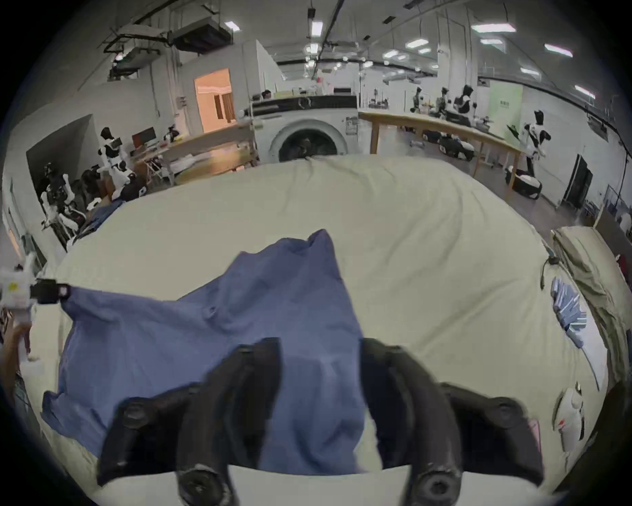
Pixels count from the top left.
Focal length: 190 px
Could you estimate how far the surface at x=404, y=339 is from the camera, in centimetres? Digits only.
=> 19.2
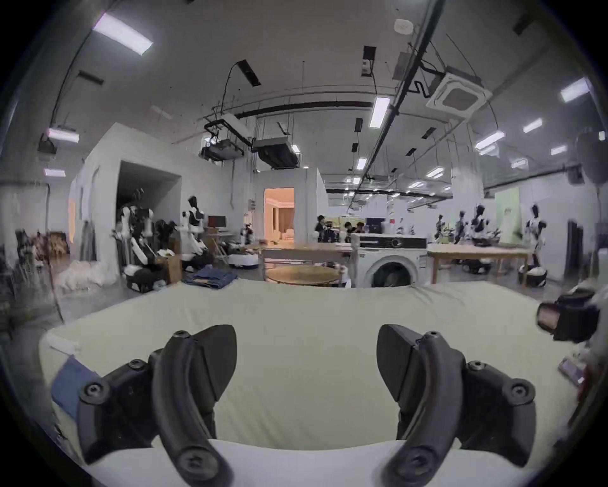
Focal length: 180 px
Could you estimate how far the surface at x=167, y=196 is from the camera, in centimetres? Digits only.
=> 407.8
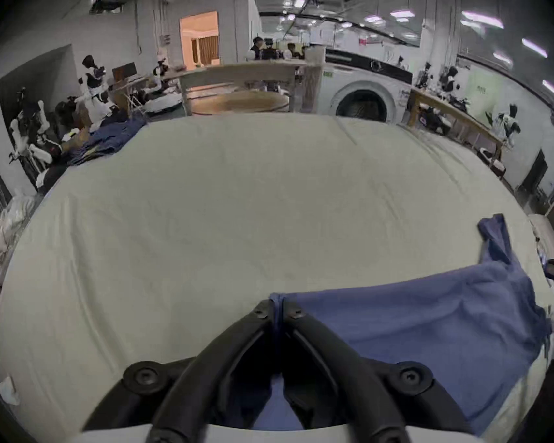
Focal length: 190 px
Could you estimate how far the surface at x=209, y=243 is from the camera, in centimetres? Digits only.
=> 22.8
